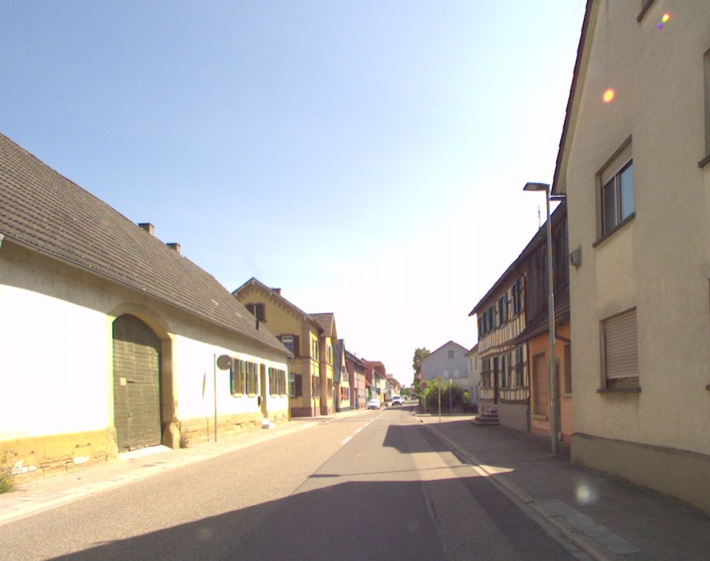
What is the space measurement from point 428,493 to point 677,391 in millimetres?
3807

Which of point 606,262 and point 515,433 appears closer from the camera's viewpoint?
point 606,262

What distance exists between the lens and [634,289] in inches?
331

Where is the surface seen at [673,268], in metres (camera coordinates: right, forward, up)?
(4.26, 7.25, 0.16)

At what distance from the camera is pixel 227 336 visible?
2370cm

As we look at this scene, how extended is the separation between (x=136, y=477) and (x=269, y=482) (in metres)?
3.27

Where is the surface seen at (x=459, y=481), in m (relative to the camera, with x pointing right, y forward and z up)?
(1.86, 9.15, -3.47)

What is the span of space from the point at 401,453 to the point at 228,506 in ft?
24.9

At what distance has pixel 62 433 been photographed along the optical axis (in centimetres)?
1159

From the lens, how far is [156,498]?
27.9ft

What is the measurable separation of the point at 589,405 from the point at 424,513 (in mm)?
4996

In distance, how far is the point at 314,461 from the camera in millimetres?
12860

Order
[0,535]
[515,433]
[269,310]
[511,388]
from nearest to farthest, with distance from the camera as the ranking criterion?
[0,535], [515,433], [511,388], [269,310]

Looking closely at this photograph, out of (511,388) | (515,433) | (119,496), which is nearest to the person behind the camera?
(119,496)

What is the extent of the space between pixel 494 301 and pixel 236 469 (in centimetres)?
1782

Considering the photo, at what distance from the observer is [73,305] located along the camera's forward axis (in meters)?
12.6

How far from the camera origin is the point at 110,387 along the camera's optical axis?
13.7m

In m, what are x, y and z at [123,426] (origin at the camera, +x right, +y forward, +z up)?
(-6.17, 14.71, -3.88)

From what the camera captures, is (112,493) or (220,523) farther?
(112,493)

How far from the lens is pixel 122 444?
14662 mm

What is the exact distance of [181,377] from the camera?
18.3 m

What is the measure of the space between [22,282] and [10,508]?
15.0 ft

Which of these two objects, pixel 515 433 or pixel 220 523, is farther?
pixel 515 433
